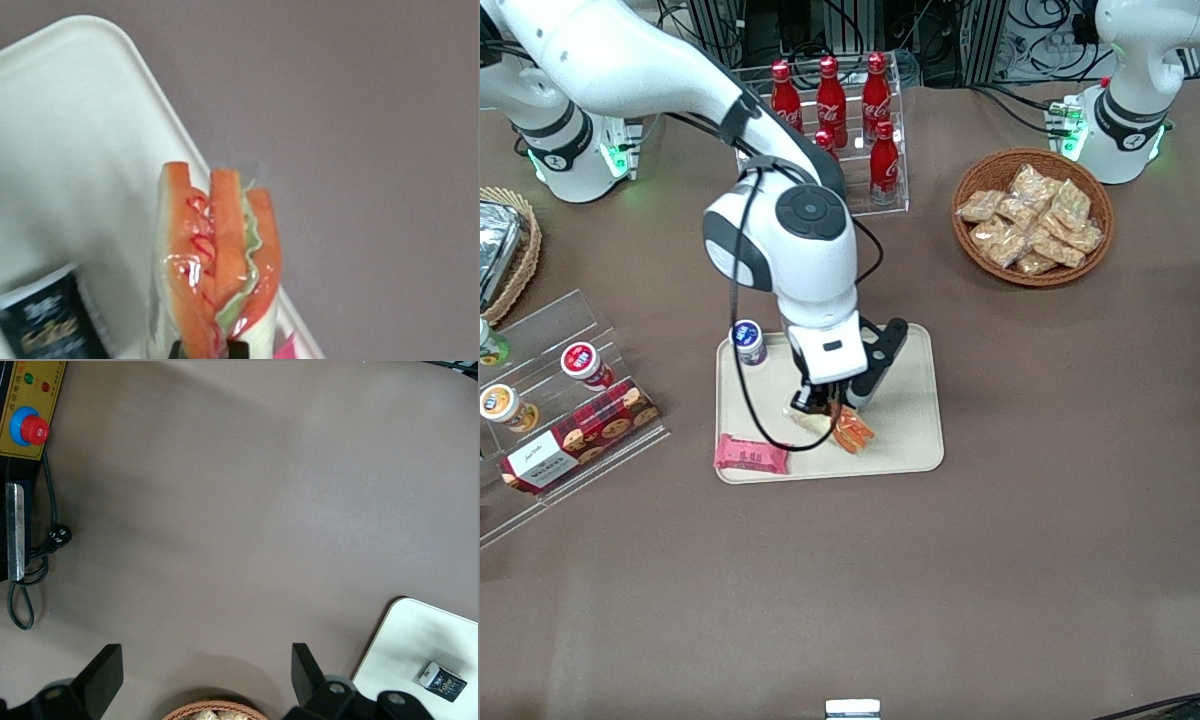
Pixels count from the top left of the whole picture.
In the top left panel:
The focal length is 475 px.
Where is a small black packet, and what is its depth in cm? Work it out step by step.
Position in the image: (55, 333)
Endpoints: (14, 355), (90, 317)
Span in pixels = √((90 − 14)² + (355 − 317)²) = 85 px
Actual span ≈ 4.9 cm
Depth = focal length × actual span / span in pixels = 475 × 4.9 / 85 = 27.4 cm
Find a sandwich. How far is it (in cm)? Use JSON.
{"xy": [215, 256], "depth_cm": 16.1}
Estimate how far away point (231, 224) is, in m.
0.172
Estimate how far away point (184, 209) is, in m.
0.176
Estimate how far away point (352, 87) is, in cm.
36.9
